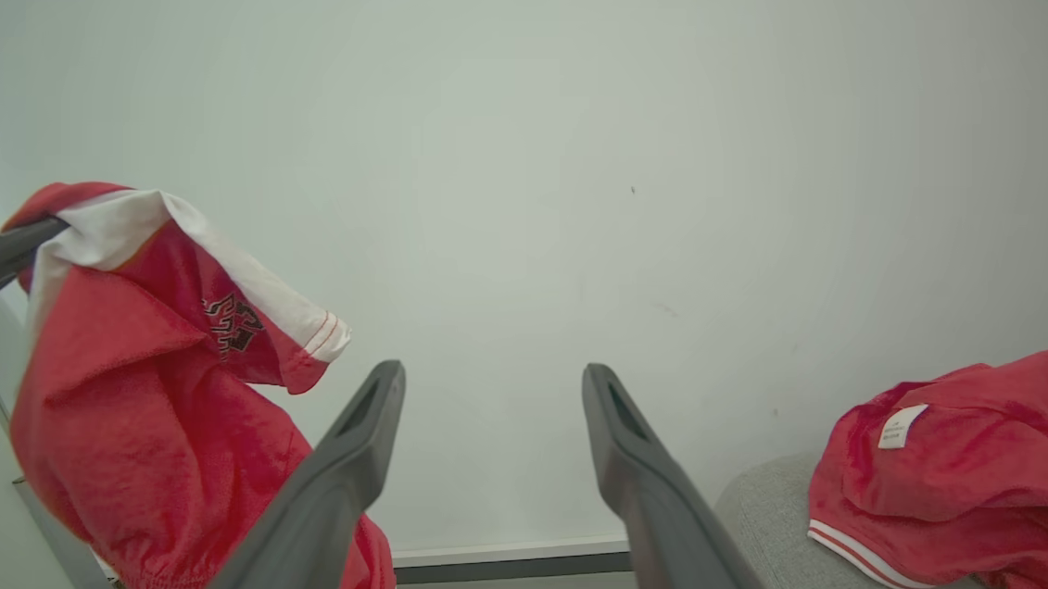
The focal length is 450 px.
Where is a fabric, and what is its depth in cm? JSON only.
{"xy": [160, 451], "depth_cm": 18.4}
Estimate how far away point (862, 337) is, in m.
0.58
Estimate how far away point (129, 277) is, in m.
0.19
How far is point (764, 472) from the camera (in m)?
0.42
